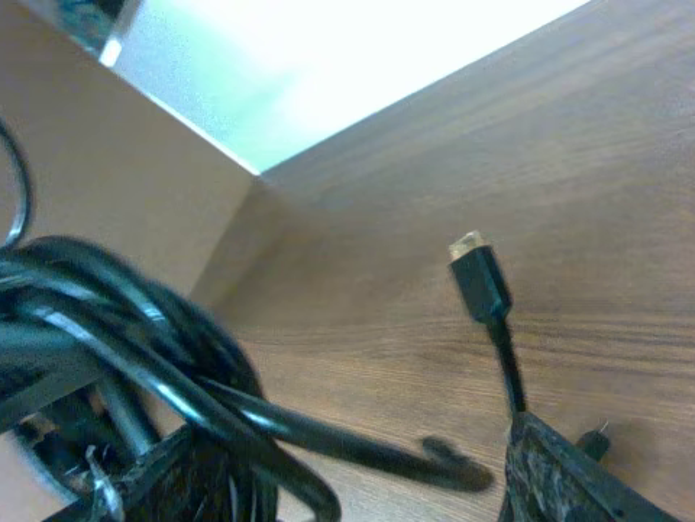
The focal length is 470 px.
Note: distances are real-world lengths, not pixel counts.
Prompt: Can you estimate how far the spot at pixel (222,171) is from the spot at pixel (542,215)?
Response: 0.828 m

Prompt: Camera-to-spot at pixel (542,215) range?
Response: 0.379 m

Prompt: Is the spot at pixel (632,181) out past 0.57 m from the camera? Reply YES or NO.
Response: NO

Prompt: need distance the spot at pixel (35,65) to the spot at pixel (632,181)
Response: 0.961 m

